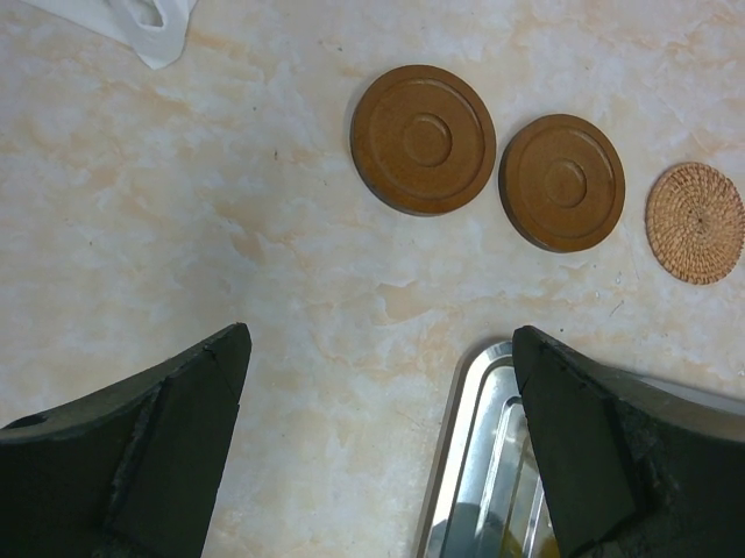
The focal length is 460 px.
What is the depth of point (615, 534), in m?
0.084
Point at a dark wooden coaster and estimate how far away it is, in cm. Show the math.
Position in the image: (562, 186)
Endpoints: (562, 115), (562, 251)
Span in the image = 251 − 115 = 136 px
Actual span ≈ 10.8 cm
Distance from the camera = focal length × actual span / span in the image = 460 × 10.8 / 136 = 36.5 cm
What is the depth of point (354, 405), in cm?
31.7
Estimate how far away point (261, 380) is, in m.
0.302
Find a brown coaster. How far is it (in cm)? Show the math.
Position in the image: (423, 128)
Endpoints: (423, 65), (423, 214)
Span in the image = 214 − 65 = 149 px
Actual span ≈ 10.8 cm
Distance from the camera = focal length × actual span / span in the image = 460 × 10.8 / 149 = 33.3 cm
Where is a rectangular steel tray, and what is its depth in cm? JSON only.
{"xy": [484, 505], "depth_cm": 33.5}
